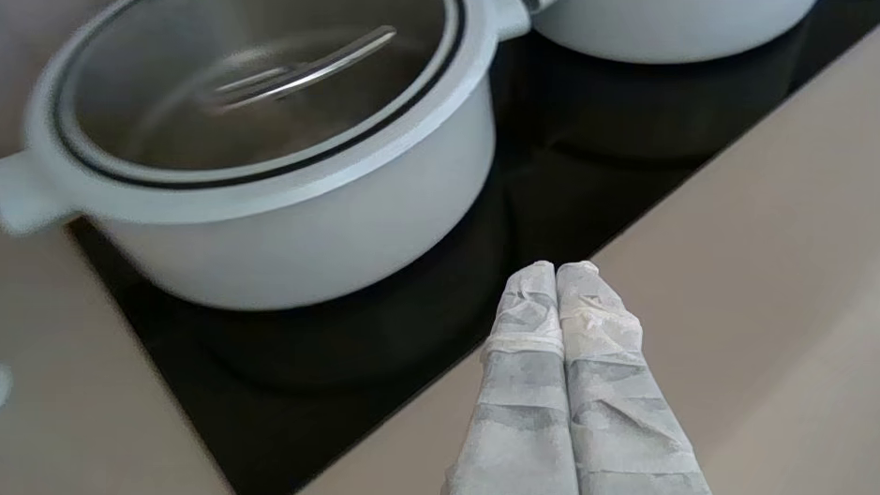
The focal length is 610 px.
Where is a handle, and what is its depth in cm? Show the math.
Location: (280, 81)
Endpoints: (206, 108), (391, 39)
Apparent size = √((391 − 206)² + (108 − 39)²) = 197 px
Physical size ≈ 17.7 cm
Distance = focal length × physical size / apparent size = 610 × 17.7 / 197 = 54.8 cm
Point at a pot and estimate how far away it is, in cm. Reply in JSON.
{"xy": [260, 126], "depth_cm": 54.5}
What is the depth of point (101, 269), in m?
0.483
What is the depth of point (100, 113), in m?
0.453
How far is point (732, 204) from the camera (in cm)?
46.7
